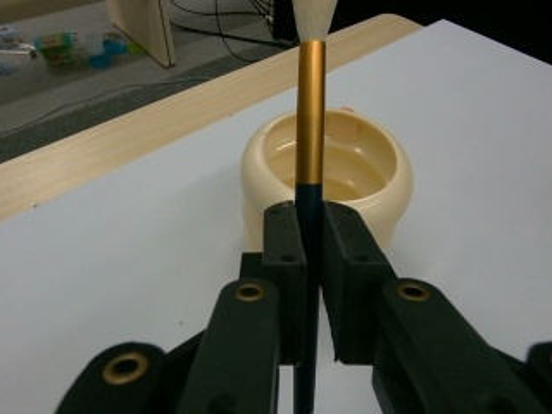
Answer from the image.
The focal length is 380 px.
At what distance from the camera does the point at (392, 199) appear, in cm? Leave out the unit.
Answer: 20.3
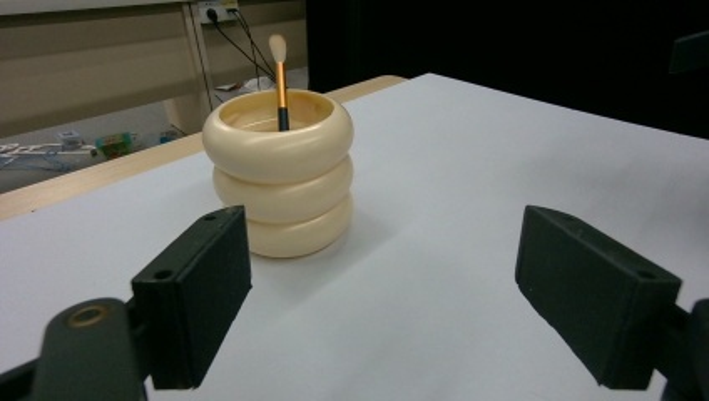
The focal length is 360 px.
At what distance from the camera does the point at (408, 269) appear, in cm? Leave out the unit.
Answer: 26.5
